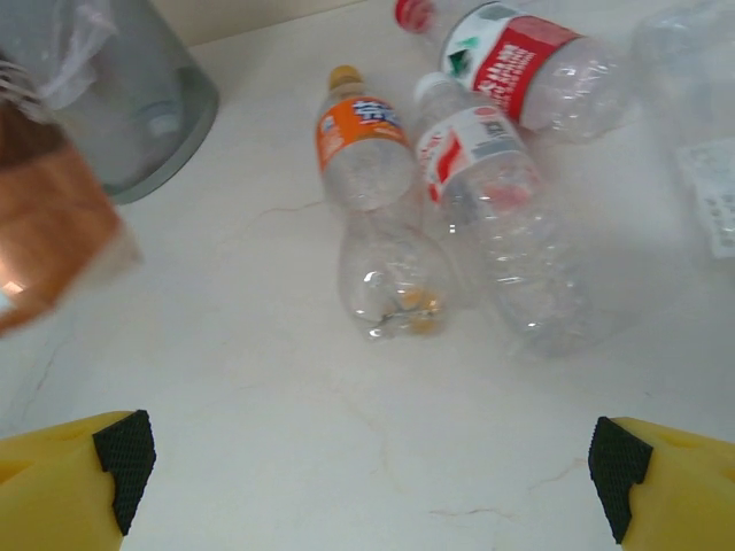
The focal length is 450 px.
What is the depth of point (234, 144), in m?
0.50
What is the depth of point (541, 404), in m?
0.25
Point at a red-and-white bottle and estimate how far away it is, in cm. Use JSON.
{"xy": [552, 77], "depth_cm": 28.4}
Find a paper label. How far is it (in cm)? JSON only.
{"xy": [363, 117], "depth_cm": 31.8}
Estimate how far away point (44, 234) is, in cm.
13.4
